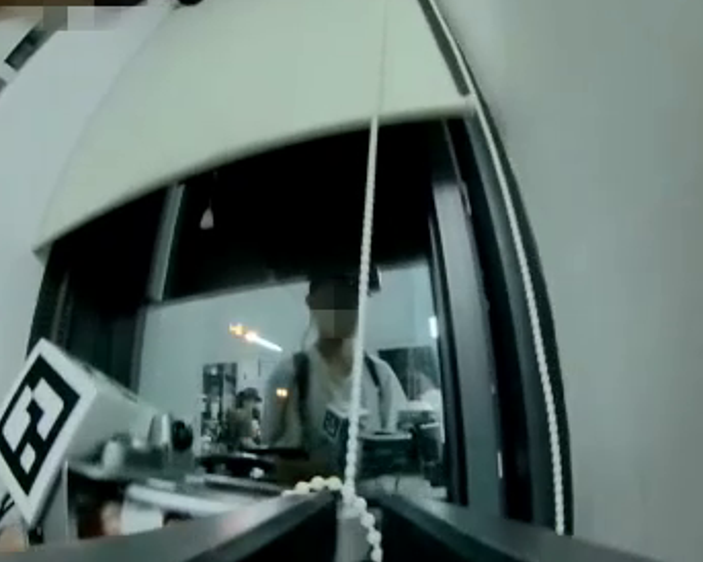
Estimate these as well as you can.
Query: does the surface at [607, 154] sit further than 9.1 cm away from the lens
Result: Yep
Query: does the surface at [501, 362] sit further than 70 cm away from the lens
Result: Nope
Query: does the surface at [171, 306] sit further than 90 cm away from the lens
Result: Nope
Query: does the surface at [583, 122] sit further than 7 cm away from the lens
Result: Yep
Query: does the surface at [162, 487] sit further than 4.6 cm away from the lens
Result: Yep
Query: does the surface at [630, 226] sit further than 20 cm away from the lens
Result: Nope
